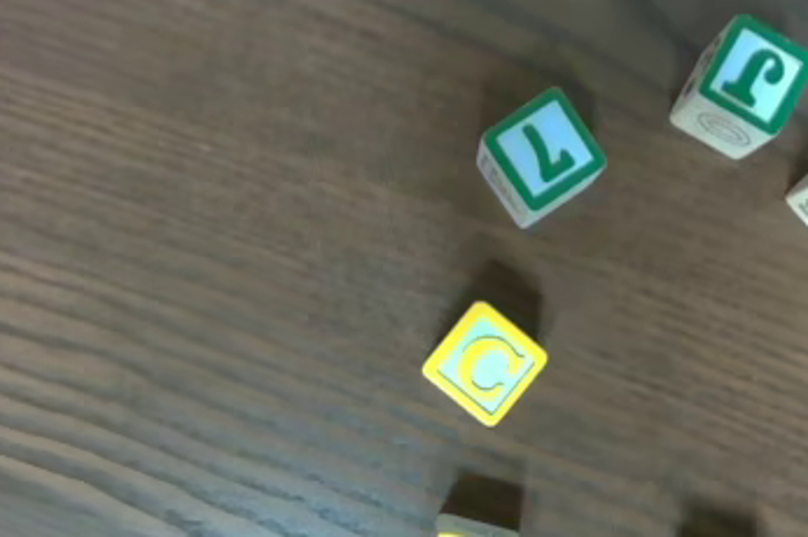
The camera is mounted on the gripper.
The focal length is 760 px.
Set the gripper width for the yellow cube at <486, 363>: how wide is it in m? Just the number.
0.030
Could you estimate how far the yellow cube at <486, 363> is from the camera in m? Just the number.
0.241
